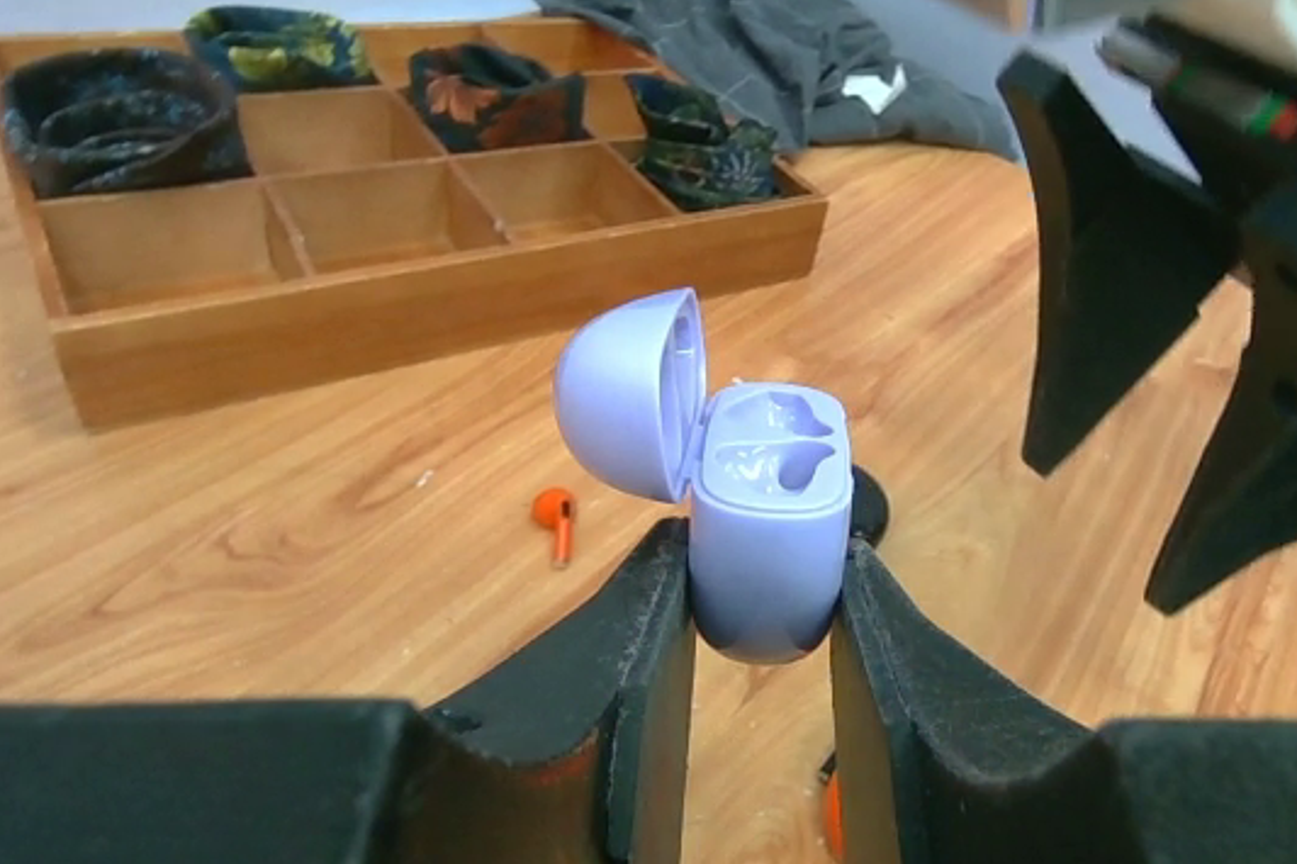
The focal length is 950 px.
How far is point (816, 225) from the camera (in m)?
0.51
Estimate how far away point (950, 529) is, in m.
0.40
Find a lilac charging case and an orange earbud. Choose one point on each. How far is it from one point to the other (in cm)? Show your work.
Lilac charging case: at (758, 456), depth ≈ 12.0 cm
Orange earbud: at (556, 505), depth ≈ 35.6 cm
Difference across the image ≈ 8.2 cm
Depth difference = 35.6 - 12.0 = 23.6 cm
Total distance = √(difference across the image² + depth difference²) = √(8.2² + 23.6²) = 25.0 cm
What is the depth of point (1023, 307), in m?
0.56
